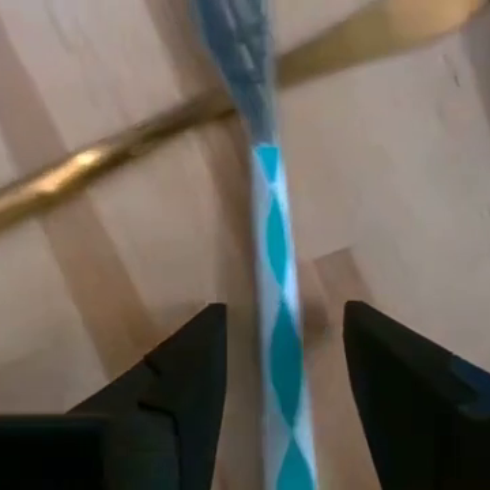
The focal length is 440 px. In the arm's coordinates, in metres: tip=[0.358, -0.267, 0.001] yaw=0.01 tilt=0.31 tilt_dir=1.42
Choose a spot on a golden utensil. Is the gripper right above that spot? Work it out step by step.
Golden utensil: at (396, 25)
Where the gripper would land: (288, 318)
Offset right in the picture ≈ 0.027 m
Offset up in the picture ≈ 0.073 m
Picture right, in the arm's axes = (cos(yaw), sin(yaw)) = (cos(0.01), sin(0.01)) = (1.000, 0.010)
Picture up, in the arm's axes = (-sin(yaw), cos(yaw)) = (-0.010, 1.000)
Move = offset right × picture right + offset up × picture up = 0.027 × (1.000, 0.010) + 0.073 × (-0.010, 1.000) = (0.026, 0.073) m
Target = tip + move = (0.358, -0.267) + (0.026, 0.073) = (0.384, -0.194) m
Length of the move = √(0.026² + 0.073²) = 0.077 m
Lined up (within 0.02 m)? 0.077 ≥ 0.02, so no
